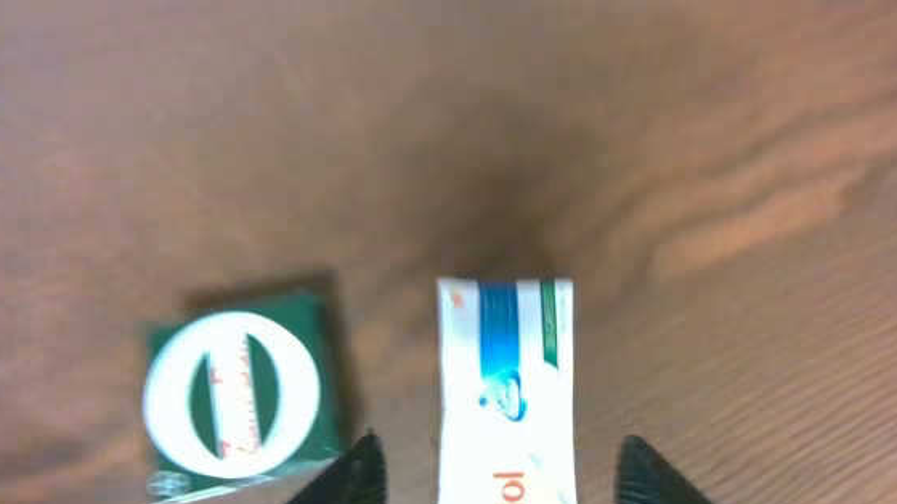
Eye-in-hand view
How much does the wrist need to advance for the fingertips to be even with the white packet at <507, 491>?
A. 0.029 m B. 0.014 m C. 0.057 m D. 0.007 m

C

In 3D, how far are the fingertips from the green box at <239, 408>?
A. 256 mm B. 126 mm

B

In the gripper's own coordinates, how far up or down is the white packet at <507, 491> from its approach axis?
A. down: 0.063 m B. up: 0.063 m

A

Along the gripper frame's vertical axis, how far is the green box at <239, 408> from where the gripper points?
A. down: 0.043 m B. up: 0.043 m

A

